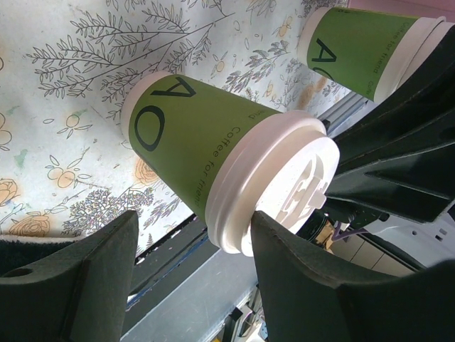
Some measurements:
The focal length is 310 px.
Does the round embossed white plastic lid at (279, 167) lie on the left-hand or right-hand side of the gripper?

right

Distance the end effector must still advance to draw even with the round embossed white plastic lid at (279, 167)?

roughly 1.0 centimetres

